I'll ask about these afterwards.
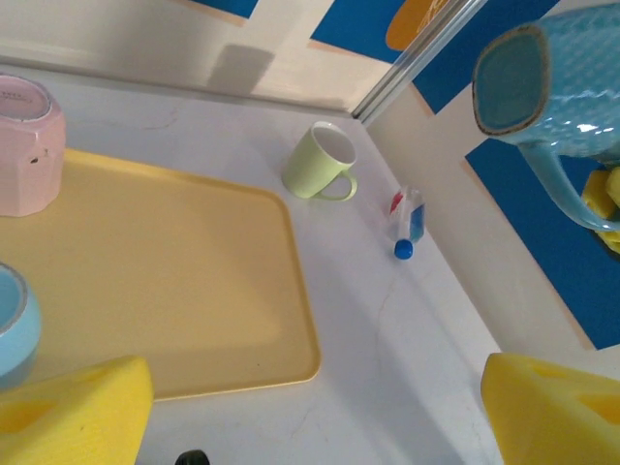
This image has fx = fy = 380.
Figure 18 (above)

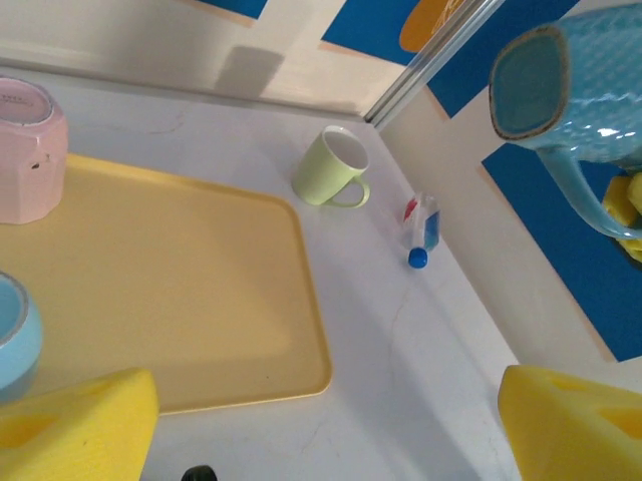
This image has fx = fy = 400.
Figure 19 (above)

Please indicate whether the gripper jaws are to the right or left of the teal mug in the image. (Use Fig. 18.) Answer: Left.
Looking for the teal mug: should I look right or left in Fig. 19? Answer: Right.
